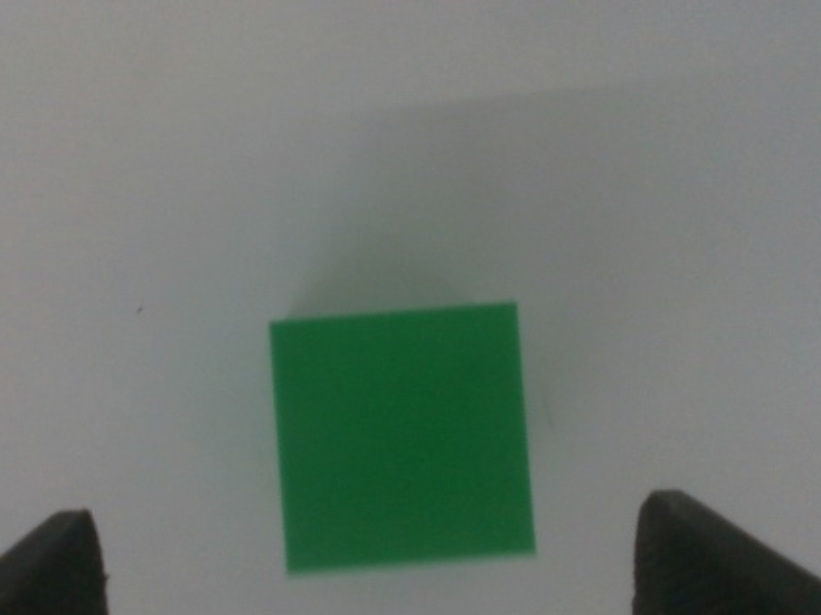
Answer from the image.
Grasp planning: width of the green cube (cm)? -> 5.1 cm.
Estimate how far from the lens the green cube is. Report lengths in cm. -> 17.0 cm.
